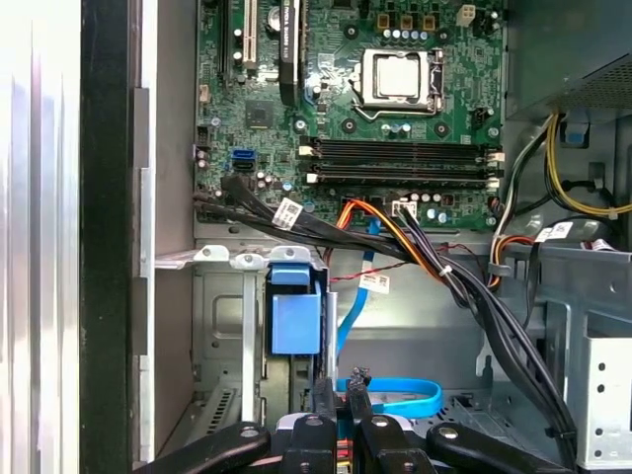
Comparing the spot at pixel (112,242) and the spot at pixel (513,392), the more distant object is the spot at pixel (513,392).
Of the spot at pixel (290,127) and the spot at pixel (167,51), the more distant from the viewpoint is the spot at pixel (290,127).
The distance from the camera to the spot at pixel (522,350) is 9 inches.
Measured from the camera, the spot at pixel (59,369) is 13 inches away.
The camera sees the spot at pixel (323,283) at a depth of 7 inches.
